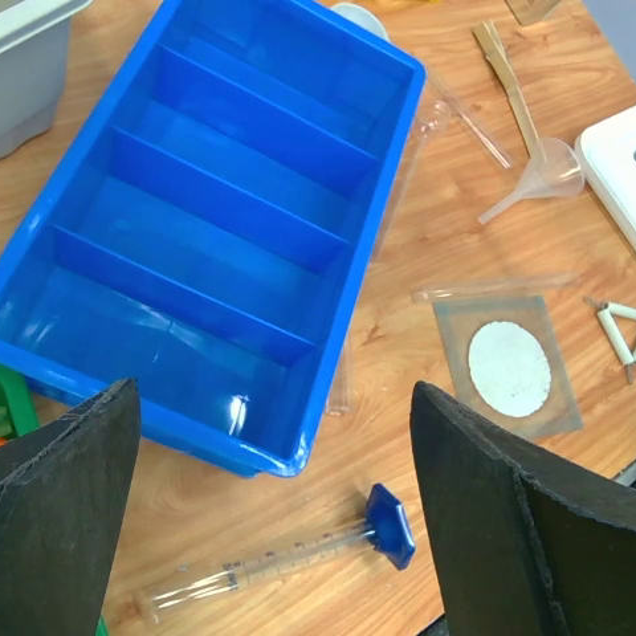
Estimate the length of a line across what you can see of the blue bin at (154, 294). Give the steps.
Real size: about 19.7 cm
Edge pixels: (67, 152), (363, 274)
Size in the image = sqrt((363 - 67)^2 + (274 - 152)^2) = 320 px
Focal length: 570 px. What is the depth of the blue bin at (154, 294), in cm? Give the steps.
Distance from the camera = focal length * real size / size in the image = 570 * 19.7 / 320 = 35.1 cm
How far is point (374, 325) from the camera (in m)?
0.467
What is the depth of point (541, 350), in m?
0.511
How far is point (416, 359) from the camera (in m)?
0.469
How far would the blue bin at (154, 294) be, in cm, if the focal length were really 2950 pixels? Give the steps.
Distance from the camera = focal length * real size / size in the image = 2950 * 19.7 / 320 = 181.6 cm
